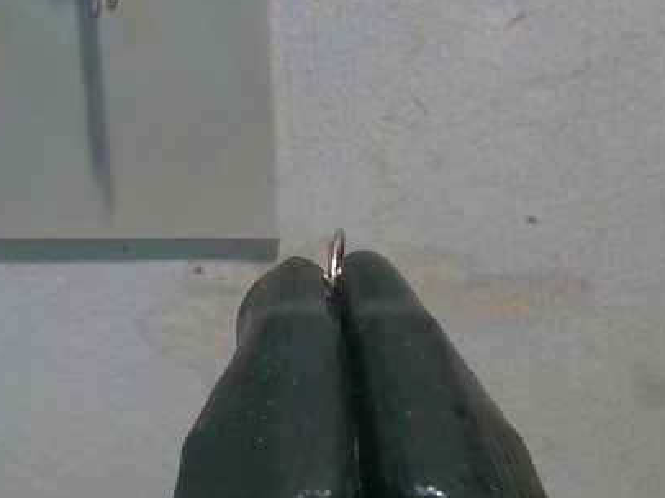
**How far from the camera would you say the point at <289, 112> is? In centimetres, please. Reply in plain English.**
Estimated at 26.0 cm.

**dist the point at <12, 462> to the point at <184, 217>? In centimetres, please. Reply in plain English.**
About 16.8 cm.

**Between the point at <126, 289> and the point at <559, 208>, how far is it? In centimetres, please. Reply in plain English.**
Around 18.3 cm, point to point.

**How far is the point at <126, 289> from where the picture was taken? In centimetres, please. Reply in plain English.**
I'd say 29.1 cm.

